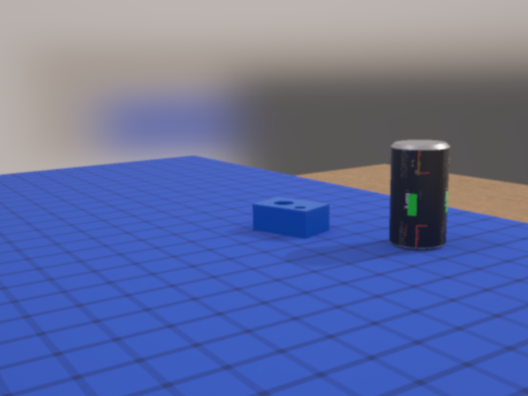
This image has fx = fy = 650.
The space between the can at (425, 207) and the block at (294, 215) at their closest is 9.1 cm.
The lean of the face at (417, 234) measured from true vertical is 0°.
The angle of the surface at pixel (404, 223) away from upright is 0°.
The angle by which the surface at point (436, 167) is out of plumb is 0°.
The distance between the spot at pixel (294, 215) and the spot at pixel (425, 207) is 16.7 cm.
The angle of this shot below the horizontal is 11°.
